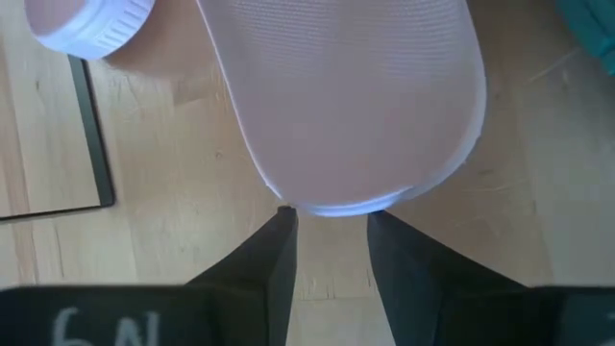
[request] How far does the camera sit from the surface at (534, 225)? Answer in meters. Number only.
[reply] 0.102
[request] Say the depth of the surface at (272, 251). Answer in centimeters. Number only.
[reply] 7.1
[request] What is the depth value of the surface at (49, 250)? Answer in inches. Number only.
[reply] 8.1
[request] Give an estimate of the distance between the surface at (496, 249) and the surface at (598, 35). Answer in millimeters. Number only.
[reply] 71
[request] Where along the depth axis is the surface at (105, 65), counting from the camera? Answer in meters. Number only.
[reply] 0.185
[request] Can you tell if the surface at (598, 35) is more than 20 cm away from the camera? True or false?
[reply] False.
